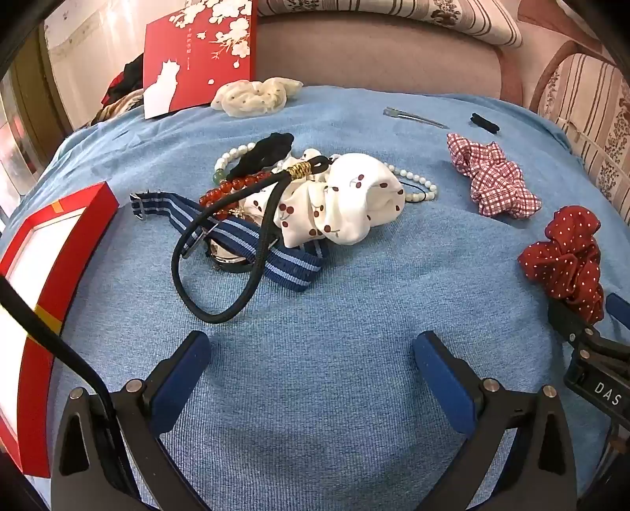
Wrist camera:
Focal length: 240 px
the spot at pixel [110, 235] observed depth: 14.6 cm
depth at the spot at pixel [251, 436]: 7.7 cm
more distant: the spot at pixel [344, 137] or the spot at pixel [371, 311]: the spot at pixel [344, 137]
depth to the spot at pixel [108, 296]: 11.4 cm
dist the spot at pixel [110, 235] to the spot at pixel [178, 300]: 10.9 cm
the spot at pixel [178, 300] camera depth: 11.4 cm
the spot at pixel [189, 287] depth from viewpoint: 11.9 cm
